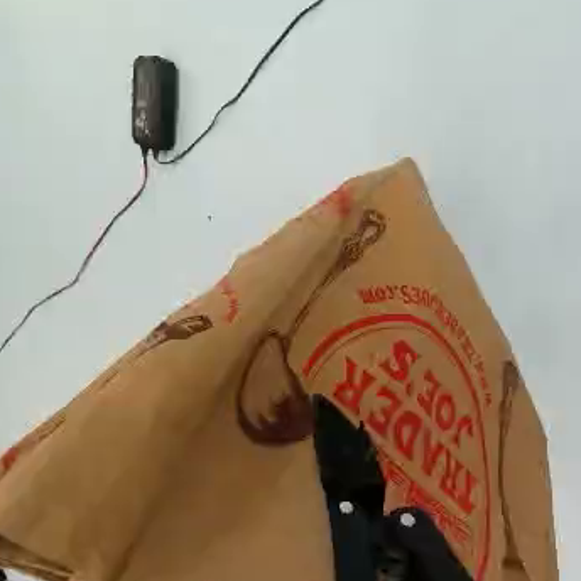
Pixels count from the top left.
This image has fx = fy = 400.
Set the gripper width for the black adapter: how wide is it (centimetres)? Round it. In reality, the black adapter is 9 cm wide.
